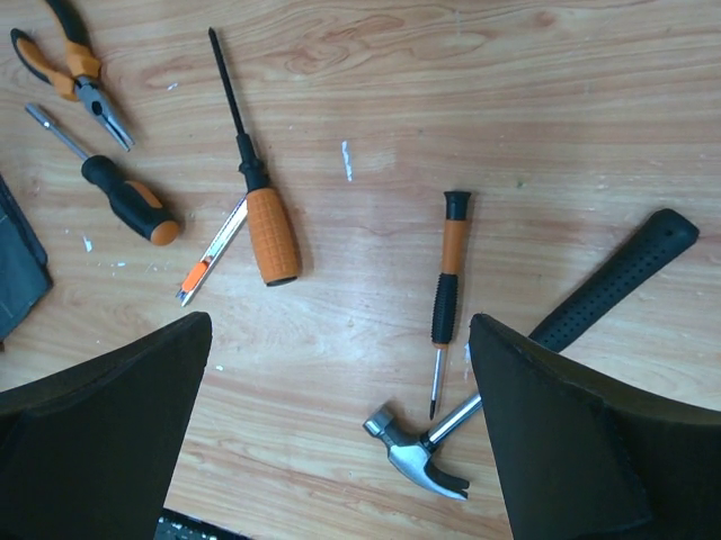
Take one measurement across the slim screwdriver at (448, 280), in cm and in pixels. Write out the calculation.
True span: about 12.9 cm
Endpoints: (438, 396), (457, 191)
Span in the image = sqrt((457 - 438)^2 + (396 - 191)^2) = 206 px
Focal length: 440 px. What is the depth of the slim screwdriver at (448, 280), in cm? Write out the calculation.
Depth = focal length * true span / span in the image = 440 * 12.9 / 206 = 27.6 cm
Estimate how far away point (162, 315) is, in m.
0.356
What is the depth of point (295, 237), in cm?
30.4
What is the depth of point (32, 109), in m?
0.376
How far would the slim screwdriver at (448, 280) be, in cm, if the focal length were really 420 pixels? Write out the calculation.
Depth = focal length * true span / span in the image = 420 * 12.9 / 206 = 26.3 cm
